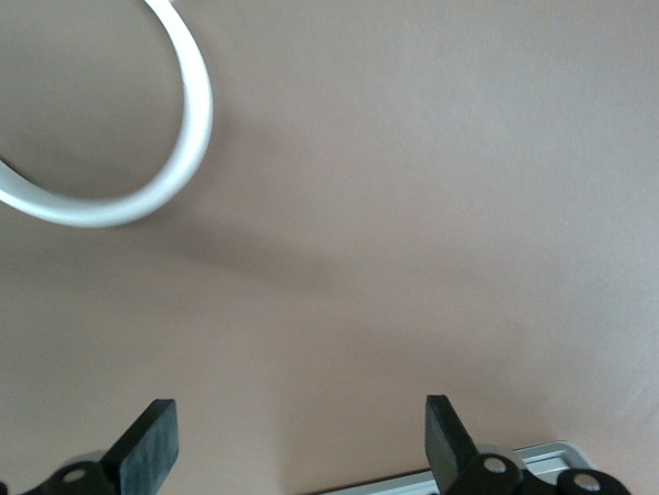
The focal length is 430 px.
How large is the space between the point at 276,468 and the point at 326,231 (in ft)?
0.74

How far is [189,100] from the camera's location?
25.6 centimetres

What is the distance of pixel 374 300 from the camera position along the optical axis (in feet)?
1.09

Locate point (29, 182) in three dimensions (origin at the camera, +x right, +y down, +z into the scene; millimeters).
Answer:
(-197, -43, 277)

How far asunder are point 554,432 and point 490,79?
323 millimetres

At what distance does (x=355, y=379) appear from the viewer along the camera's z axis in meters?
0.35

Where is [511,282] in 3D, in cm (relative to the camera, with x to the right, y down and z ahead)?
(14.4, 2.8, 33.6)

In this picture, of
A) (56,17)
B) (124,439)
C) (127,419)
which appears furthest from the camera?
(127,419)

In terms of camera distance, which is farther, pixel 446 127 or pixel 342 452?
pixel 342 452

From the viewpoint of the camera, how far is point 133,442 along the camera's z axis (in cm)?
12.0

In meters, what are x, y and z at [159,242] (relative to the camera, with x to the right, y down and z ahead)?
(-0.121, -0.004, 0.301)

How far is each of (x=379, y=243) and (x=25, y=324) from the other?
27.0 cm

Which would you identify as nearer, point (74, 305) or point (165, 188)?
point (165, 188)

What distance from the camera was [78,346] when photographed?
32.4 centimetres

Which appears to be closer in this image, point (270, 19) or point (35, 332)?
point (270, 19)

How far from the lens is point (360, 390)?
0.36m

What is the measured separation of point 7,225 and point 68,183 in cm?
5.4

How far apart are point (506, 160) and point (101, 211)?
0.913 feet

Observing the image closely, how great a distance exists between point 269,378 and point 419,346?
12.6 cm

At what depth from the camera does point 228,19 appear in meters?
0.26

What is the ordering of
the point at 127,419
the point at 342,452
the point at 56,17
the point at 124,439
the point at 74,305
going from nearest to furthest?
the point at 124,439 → the point at 56,17 → the point at 74,305 → the point at 127,419 → the point at 342,452

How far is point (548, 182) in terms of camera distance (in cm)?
31.0

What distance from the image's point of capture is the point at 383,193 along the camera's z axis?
0.993 ft
